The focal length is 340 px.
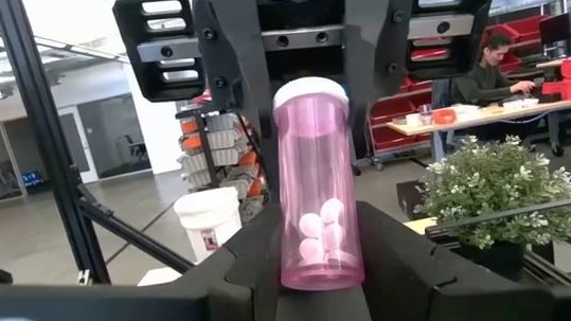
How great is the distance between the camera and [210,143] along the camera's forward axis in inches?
103.43

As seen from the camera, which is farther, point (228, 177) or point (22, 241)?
point (22, 241)

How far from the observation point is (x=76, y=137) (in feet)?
15.556

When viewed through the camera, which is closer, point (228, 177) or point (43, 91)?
point (43, 91)

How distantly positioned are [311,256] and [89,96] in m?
5.523

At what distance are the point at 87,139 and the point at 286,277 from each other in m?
5.476

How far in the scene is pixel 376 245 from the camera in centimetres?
8.2

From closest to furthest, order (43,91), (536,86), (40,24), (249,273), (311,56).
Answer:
1. (249,273)
2. (311,56)
3. (43,91)
4. (536,86)
5. (40,24)

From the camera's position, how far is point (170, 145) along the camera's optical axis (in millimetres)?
5051

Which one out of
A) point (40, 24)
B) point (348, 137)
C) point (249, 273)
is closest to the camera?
point (249, 273)

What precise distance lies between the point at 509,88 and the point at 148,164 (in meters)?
4.504

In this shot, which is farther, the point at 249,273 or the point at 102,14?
the point at 102,14

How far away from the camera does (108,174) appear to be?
492.5 centimetres

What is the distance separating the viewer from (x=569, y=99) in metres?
2.325

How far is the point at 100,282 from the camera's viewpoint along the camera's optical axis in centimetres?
61.9

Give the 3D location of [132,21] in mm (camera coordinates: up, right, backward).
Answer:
(72, -80, -176)

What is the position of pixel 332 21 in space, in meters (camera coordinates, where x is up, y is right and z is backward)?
(0.073, 0.025, -0.179)

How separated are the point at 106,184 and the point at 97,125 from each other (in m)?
0.940

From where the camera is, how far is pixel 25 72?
0.547 meters

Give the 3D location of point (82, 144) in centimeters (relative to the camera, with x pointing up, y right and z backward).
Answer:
(22.4, -287.5, -477.1)

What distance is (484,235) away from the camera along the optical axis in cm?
42.1

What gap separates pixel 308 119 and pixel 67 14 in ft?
15.991

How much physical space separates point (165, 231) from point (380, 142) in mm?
2651
